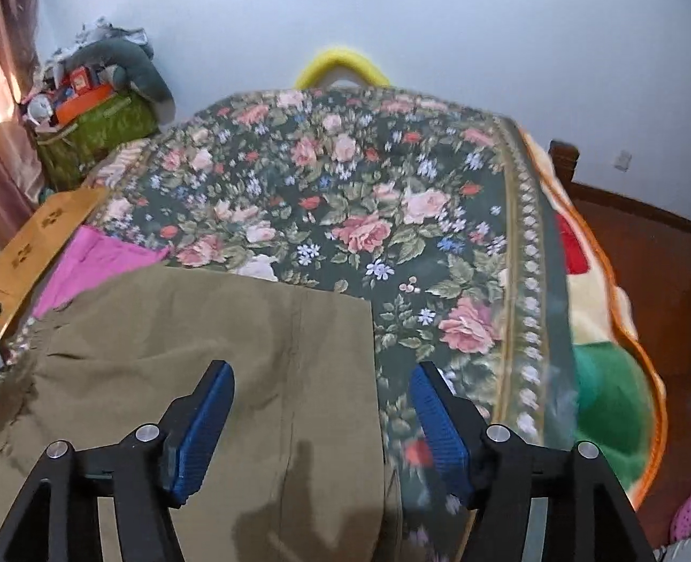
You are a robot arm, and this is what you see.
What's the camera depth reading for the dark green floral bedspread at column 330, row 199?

386mm

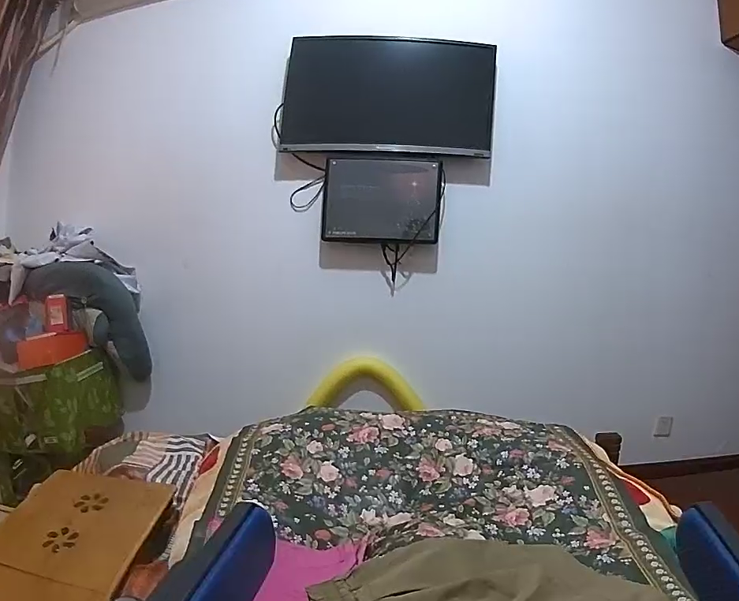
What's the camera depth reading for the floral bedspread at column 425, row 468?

893mm

